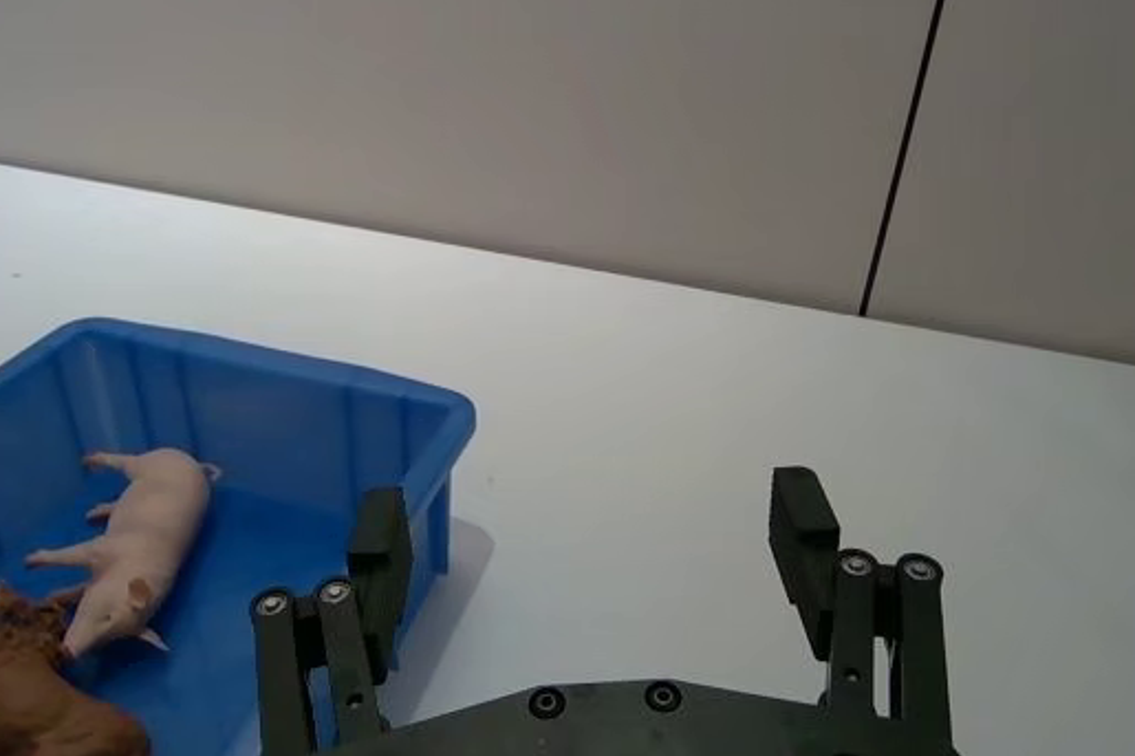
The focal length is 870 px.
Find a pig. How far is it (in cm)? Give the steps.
Pixel: (137, 543)
Edges: (66, 631), (168, 448)
Apparent size = √((168 - 66)² + (631 - 448)²) = 210 px
Actual size ≈ 7.8 cm
Distance from the camera = focal length · actual size / apparent size = 870 · 7.8 / 210 = 32.3 cm
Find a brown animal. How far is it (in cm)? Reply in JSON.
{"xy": [9, 708], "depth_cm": 24.6}
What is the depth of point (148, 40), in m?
0.588
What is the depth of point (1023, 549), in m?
0.373
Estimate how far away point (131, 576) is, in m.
0.299
